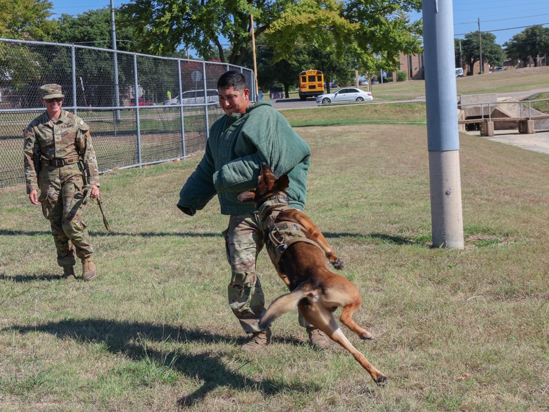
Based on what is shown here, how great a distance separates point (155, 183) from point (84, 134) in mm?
5856

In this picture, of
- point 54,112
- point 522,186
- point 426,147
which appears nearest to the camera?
point 54,112

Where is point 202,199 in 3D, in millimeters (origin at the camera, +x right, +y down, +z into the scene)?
(-526, -45, 4407)

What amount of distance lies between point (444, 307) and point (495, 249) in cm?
210

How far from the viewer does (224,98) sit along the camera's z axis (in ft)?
12.8

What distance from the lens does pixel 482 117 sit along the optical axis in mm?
30070

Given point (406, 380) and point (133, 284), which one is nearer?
point (406, 380)

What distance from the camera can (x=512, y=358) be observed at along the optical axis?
3744 mm

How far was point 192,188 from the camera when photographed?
4.38 m

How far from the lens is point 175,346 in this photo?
13.7ft

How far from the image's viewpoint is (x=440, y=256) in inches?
253

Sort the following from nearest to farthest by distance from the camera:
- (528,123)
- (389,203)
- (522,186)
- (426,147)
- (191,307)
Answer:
(191,307), (389,203), (522,186), (426,147), (528,123)

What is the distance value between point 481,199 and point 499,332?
5741mm

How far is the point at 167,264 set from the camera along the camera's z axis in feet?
21.0

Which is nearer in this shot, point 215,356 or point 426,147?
point 215,356

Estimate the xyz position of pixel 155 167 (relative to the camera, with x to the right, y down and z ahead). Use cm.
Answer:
(-275, -88, 1394)

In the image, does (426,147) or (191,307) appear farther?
(426,147)

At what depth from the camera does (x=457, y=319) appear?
448cm

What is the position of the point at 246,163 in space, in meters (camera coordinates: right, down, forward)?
(-0.18, -0.26, 3.79)

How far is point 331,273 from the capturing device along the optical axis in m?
3.25

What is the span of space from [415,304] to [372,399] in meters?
1.69

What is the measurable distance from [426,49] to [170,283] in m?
3.76

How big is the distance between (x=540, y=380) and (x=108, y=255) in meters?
4.87
